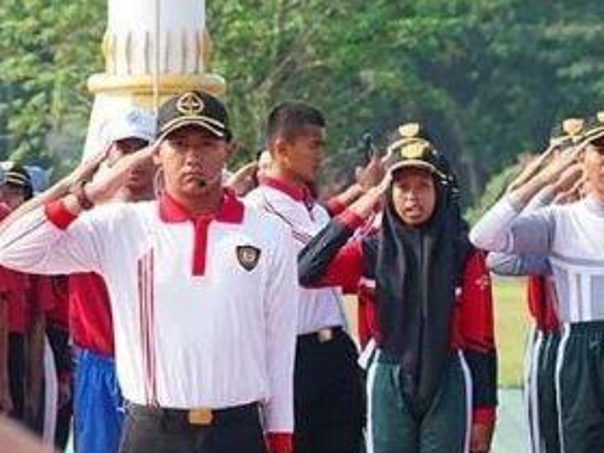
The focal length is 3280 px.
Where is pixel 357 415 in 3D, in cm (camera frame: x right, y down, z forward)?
(22, 75, 1302)

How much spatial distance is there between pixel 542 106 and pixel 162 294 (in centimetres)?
5394

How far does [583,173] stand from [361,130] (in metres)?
35.0

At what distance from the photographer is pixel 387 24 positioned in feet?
134

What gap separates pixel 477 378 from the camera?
12455mm

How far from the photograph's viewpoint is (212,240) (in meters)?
9.59

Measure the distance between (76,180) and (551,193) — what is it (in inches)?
109

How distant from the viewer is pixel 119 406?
11.7 metres

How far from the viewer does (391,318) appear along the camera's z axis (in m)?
12.2

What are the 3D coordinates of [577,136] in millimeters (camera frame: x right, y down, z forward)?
(1058, -345, 12634)

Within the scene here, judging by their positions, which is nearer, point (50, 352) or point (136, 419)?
point (136, 419)

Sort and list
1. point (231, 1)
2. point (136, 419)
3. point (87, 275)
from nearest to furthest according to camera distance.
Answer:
point (136, 419), point (87, 275), point (231, 1)

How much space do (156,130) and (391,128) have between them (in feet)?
150

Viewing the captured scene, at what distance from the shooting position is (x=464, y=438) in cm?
1227

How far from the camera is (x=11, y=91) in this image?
64744 millimetres

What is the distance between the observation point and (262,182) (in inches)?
515

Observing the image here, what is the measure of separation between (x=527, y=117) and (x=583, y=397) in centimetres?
5087

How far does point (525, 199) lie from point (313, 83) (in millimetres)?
28945

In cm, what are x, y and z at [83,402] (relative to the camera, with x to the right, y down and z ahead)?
(-79, 63, 1183)

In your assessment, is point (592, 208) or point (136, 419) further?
point (592, 208)

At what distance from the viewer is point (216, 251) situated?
956 centimetres

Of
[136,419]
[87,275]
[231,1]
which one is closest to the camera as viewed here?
[136,419]
